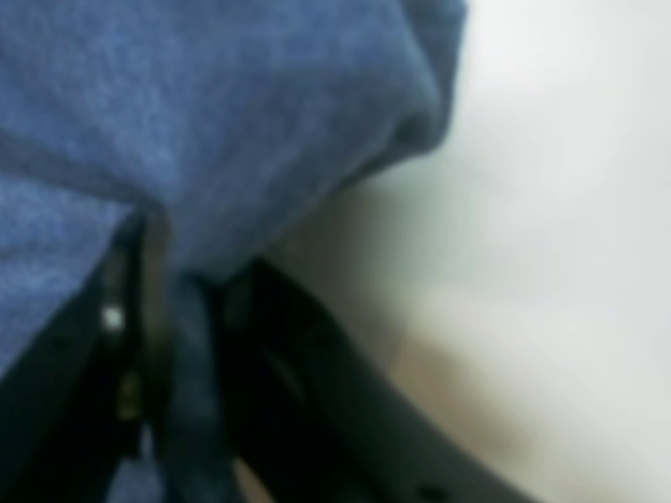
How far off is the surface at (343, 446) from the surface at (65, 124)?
~0.096 metres.
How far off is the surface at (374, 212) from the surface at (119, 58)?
~0.059 metres.
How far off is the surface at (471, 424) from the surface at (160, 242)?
~0.065 metres.
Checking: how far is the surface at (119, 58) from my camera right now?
~0.115 metres.
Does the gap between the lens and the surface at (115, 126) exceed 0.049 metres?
Yes.
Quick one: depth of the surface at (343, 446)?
~0.065 metres.
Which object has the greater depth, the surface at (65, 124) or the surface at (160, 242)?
The surface at (65, 124).
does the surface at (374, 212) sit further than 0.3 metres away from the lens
No.
